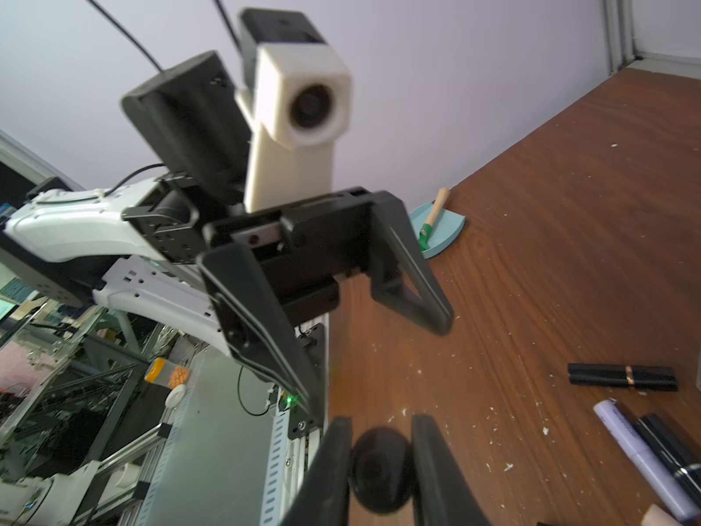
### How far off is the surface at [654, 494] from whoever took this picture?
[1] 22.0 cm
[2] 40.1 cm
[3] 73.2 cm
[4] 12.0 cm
1

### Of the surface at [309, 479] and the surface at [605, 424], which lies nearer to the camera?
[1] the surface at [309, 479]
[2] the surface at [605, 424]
1

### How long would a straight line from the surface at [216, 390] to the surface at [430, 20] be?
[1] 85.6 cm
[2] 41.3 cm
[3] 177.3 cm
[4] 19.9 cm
1

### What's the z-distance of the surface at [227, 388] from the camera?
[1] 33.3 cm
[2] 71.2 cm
2

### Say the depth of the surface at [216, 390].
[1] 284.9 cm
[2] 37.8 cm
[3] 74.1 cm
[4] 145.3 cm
3

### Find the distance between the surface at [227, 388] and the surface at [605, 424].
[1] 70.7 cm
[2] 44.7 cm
1

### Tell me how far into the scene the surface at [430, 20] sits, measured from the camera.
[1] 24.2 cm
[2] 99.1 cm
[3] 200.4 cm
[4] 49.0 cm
4

